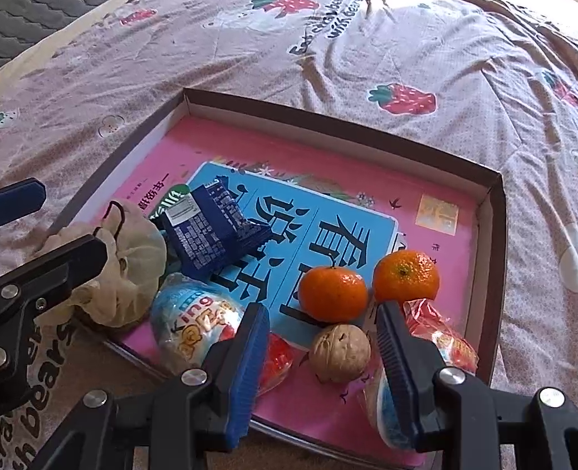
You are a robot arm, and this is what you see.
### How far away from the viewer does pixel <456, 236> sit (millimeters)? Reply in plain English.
The depth of pixel <456, 236> is 231 mm.

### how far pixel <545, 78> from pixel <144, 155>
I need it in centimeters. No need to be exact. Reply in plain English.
The vector from pixel <545, 78> to pixel <144, 155> has a length of 52 cm.

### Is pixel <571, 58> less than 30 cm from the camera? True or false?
false

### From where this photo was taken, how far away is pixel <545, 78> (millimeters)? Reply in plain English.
The range from the camera to pixel <545, 78> is 344 mm.

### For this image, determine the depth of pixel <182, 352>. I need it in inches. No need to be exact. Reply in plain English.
Pixel <182, 352> lies at roughly 6 in from the camera.

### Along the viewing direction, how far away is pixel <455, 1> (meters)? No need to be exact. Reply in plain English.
Pixel <455, 1> has a depth from the camera of 0.49 m.

